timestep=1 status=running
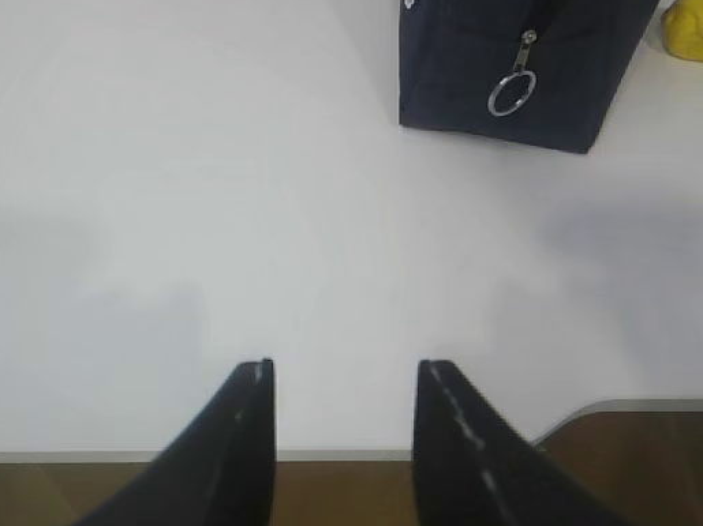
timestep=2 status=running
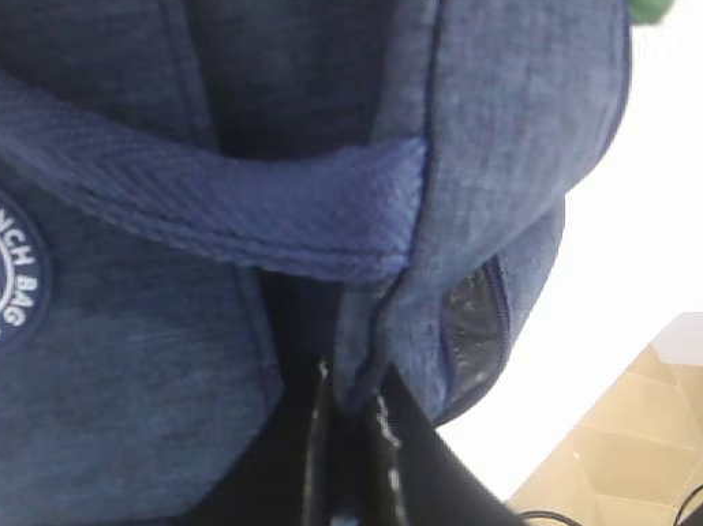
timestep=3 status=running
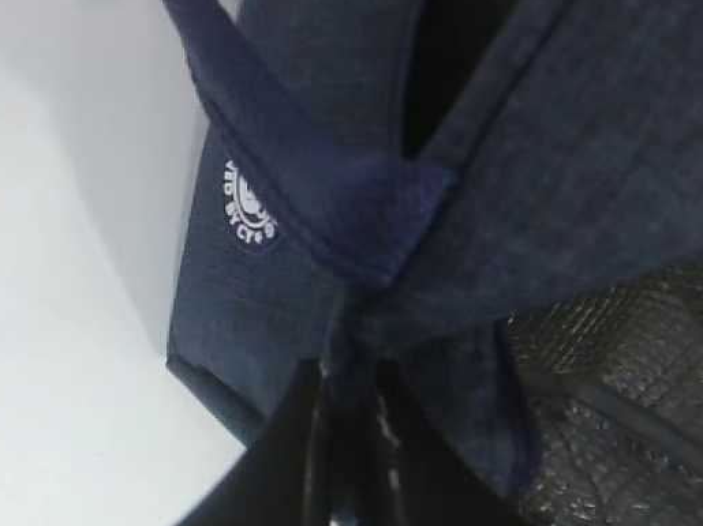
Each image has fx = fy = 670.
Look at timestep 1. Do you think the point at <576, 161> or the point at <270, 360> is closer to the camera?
The point at <270, 360>
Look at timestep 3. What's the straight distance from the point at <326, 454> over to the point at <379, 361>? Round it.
3 centimeters
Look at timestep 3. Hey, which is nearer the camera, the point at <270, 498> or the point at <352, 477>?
The point at <270, 498>
